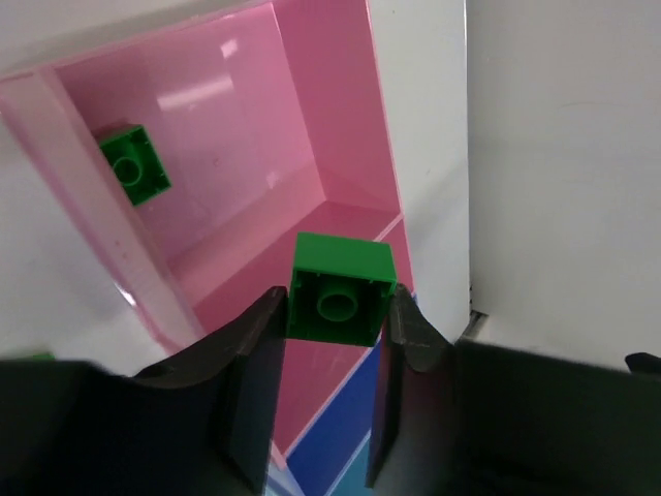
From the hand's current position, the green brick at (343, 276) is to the right.
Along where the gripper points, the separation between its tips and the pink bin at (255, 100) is 150 mm.
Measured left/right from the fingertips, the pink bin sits 42 mm to the left.
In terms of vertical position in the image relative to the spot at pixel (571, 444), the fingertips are further up.
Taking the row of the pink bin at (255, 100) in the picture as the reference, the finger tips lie below it.
